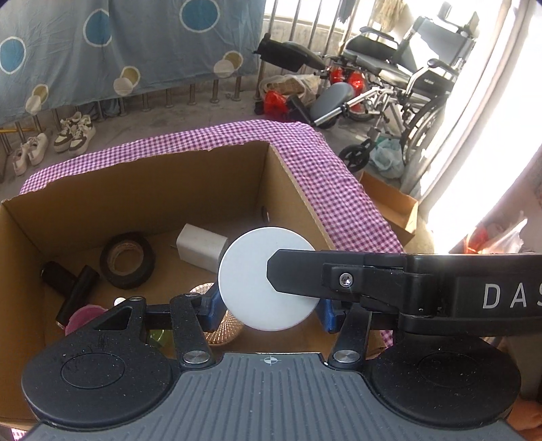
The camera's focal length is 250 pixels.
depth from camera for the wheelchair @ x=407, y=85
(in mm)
832 millimetres
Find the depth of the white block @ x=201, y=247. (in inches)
9.0 inches
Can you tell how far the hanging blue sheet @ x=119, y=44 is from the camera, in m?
0.831 metres
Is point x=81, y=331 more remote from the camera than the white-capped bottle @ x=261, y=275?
no
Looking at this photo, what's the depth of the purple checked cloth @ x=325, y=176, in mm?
377 millimetres
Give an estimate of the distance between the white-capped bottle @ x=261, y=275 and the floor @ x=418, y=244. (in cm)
106.8 centimetres
